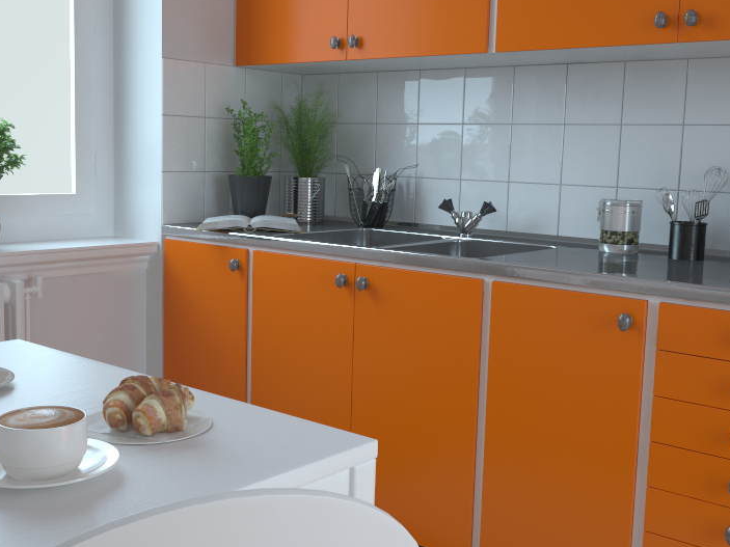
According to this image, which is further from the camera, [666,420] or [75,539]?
[666,420]

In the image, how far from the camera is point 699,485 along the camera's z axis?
2.00m

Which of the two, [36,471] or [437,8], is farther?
[437,8]

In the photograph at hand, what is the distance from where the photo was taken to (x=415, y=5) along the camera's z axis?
2736 mm

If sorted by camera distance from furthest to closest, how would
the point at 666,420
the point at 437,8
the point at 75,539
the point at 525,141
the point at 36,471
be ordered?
the point at 525,141 → the point at 437,8 → the point at 666,420 → the point at 36,471 → the point at 75,539

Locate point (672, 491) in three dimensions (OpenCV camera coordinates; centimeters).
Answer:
(68, 48, 203)

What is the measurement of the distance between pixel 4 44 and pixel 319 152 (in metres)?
1.10

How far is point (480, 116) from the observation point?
3.04 meters

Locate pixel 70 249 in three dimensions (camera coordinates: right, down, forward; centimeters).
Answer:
(-91, -7, 284)

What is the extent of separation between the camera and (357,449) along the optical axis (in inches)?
43.9

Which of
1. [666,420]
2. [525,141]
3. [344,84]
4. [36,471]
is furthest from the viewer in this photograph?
[344,84]

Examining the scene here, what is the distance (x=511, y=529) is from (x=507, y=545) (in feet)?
0.15

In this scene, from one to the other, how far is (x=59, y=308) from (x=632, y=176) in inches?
71.5

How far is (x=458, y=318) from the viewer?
2.36m

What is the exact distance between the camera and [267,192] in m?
3.15

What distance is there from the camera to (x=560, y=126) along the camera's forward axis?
286 centimetres

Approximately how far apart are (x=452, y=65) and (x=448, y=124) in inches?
8.2

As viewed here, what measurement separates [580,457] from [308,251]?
97cm

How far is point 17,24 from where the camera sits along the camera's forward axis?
9.45 feet

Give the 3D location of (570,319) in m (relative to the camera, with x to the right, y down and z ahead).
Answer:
(0.48, 0.11, 2.16)

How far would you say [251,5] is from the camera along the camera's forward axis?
317 centimetres

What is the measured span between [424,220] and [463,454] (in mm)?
1064

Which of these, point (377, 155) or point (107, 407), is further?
point (377, 155)
